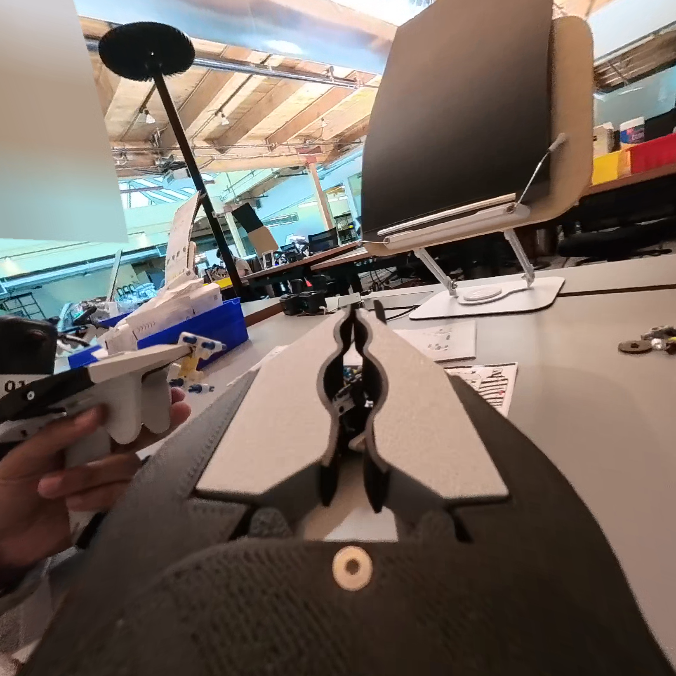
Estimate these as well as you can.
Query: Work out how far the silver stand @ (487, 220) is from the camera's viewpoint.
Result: The silver stand @ (487, 220) lies at roughly 41.6 centimeters from the camera.
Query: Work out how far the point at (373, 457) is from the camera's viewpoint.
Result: The point at (373, 457) lies at roughly 7.2 centimeters from the camera.
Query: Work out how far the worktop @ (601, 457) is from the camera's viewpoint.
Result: The worktop @ (601, 457) lies at roughly 19.3 centimeters from the camera.
